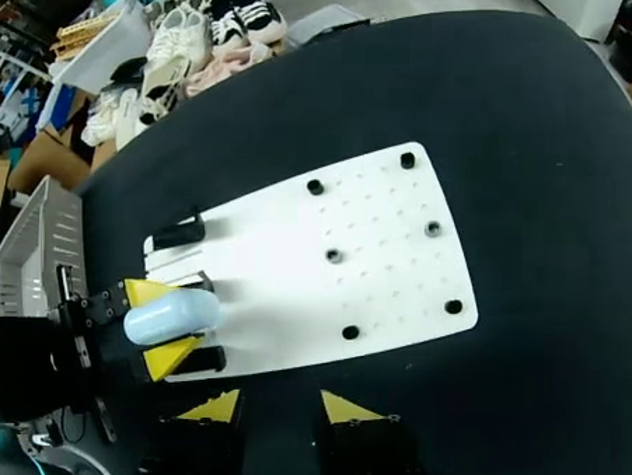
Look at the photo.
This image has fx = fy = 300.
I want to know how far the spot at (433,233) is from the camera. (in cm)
21.4 cm.

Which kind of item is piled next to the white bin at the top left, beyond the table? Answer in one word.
Shoes

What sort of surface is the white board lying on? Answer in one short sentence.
It is lying on a dark tabletop with a curved edge.

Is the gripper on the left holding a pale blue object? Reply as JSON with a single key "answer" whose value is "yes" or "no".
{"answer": "yes"}

